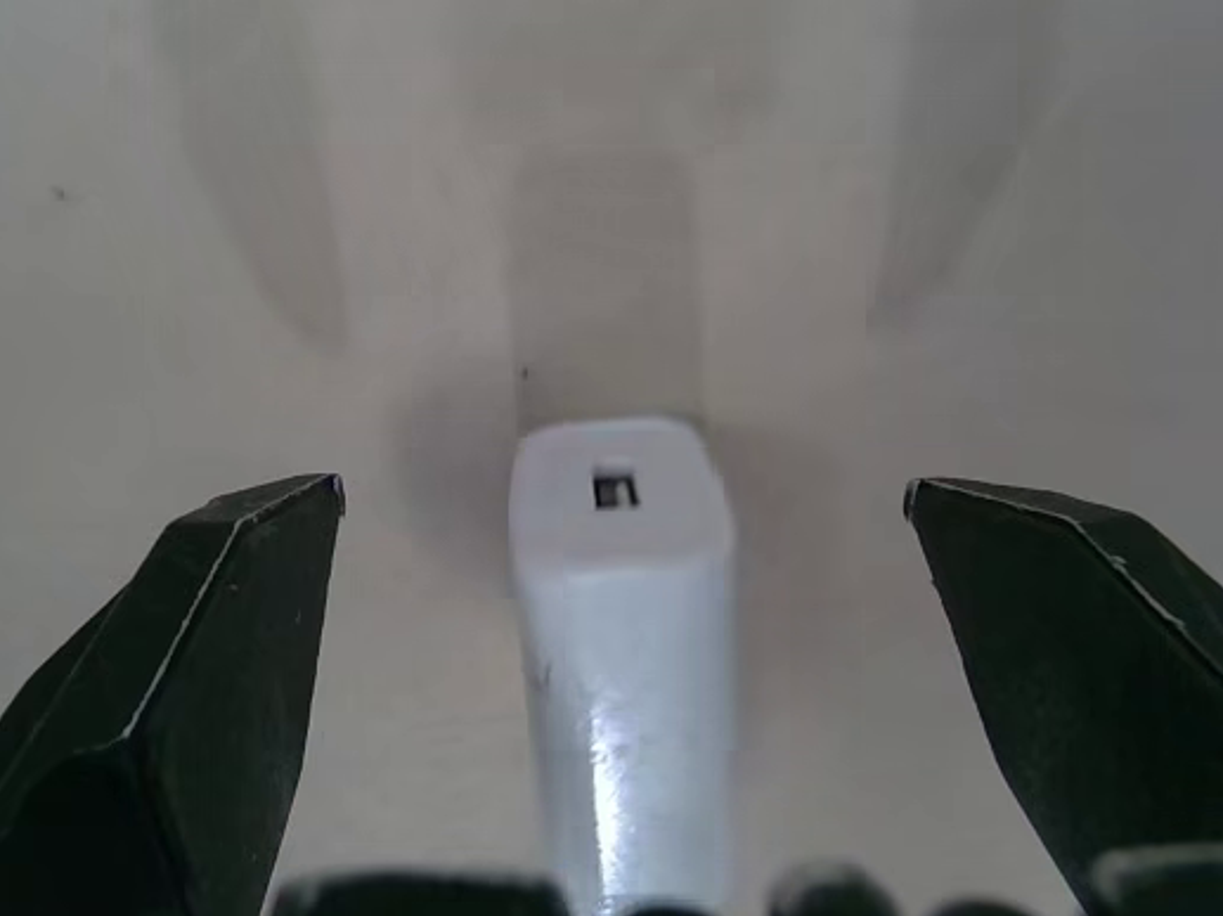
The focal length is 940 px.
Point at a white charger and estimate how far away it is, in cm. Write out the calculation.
Pixel: (623, 533)
Edges: (528, 679), (734, 655)
Apparent size = sqrt((734 - 528)^2 + (679 - 655)^2) = 207 px
True size ≈ 2.2 cm
Depth = focal length * true size / apparent size = 940 * 2.2 / 207 = 10.0 cm
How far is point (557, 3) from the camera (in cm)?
10.6
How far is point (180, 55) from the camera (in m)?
0.11
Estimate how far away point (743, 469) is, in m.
0.13
